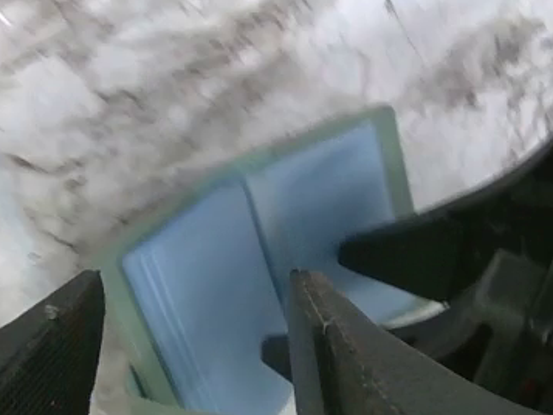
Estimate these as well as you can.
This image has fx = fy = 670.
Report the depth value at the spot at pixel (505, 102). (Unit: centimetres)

36 centimetres

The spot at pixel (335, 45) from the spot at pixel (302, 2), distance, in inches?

1 inch

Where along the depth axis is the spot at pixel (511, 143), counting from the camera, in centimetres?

37 centimetres

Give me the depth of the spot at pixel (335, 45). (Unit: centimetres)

30 centimetres

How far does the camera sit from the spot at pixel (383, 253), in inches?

11 inches

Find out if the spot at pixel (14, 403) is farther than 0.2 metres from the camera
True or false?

False

